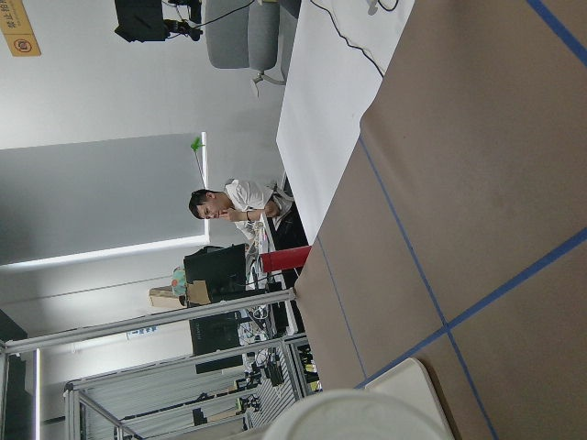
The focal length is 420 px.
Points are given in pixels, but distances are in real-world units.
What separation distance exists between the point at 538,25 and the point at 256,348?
5.935 ft

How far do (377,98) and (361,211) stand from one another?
0.24m

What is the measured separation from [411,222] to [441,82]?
0.762ft

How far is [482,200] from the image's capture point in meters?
0.54

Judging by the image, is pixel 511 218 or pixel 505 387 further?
pixel 505 387

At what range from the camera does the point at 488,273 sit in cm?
54.8

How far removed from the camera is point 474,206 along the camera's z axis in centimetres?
55.6

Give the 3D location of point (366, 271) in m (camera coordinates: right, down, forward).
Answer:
(0.156, 0.115, 0.909)

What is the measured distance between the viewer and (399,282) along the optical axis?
2.548 ft

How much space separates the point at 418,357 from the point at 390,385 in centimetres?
15.7

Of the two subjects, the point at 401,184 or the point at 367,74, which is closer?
the point at 401,184

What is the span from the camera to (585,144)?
397 millimetres

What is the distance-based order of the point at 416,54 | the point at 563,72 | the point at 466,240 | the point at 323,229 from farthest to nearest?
the point at 323,229 > the point at 416,54 > the point at 466,240 > the point at 563,72

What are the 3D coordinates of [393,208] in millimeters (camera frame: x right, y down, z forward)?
(178, -18, 759)

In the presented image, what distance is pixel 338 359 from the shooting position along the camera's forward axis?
3.814ft

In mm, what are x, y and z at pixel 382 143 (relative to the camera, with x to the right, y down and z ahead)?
(159, -134, 758)

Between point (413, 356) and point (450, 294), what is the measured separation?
7.52 inches

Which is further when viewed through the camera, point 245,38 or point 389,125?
point 245,38

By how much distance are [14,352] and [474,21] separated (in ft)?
4.65

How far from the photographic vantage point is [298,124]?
1530 mm

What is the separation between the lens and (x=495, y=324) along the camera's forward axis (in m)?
0.55

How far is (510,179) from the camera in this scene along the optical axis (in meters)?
0.49

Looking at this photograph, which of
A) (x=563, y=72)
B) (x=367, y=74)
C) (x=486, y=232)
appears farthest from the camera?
(x=367, y=74)
